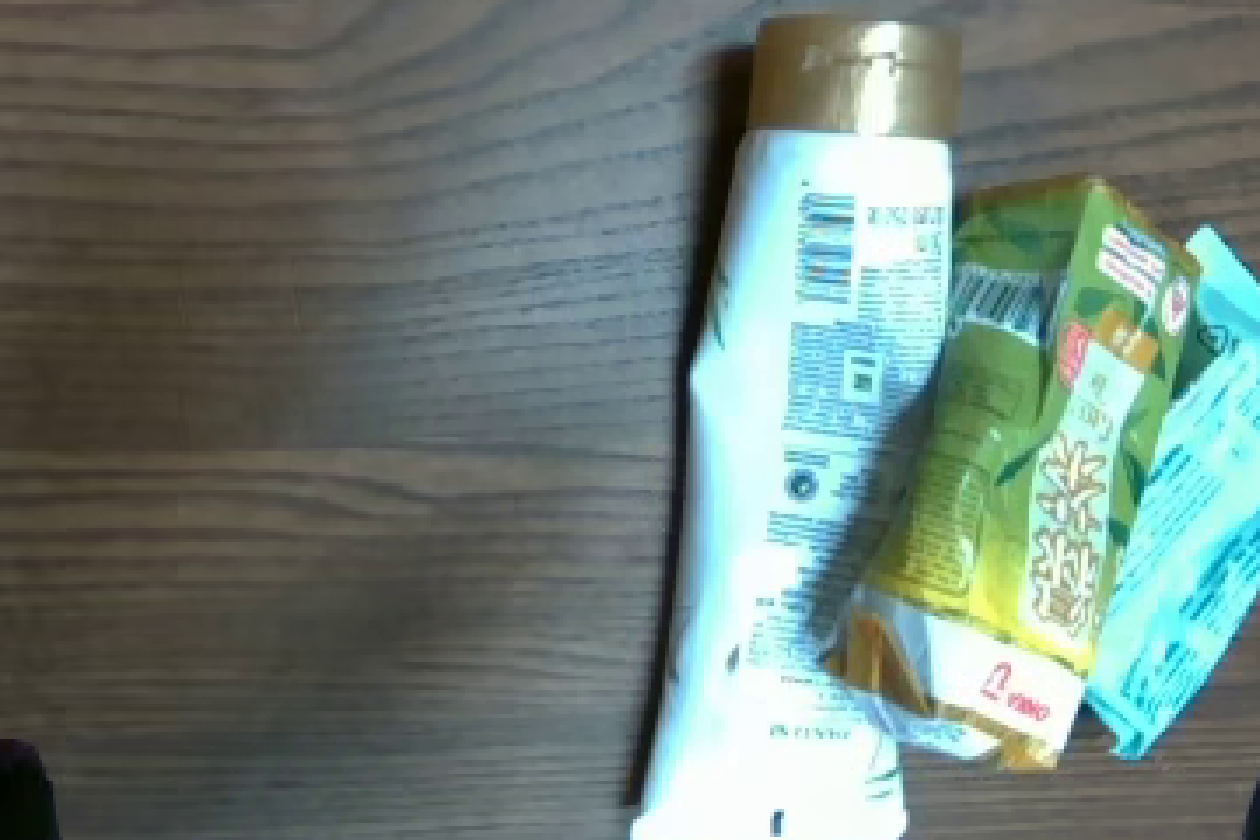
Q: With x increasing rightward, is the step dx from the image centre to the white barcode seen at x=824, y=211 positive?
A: yes
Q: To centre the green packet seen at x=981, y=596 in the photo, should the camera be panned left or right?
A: right
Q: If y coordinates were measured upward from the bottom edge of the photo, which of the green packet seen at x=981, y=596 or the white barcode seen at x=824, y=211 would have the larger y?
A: the white barcode
